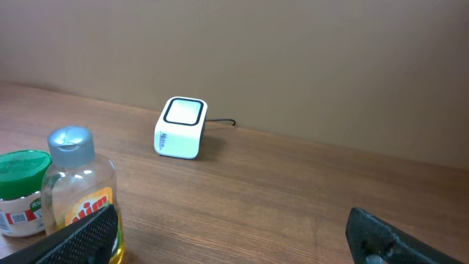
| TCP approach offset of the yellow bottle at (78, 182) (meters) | 0.088 |
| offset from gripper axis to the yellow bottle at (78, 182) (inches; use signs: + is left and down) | (5.0, 1.9) |
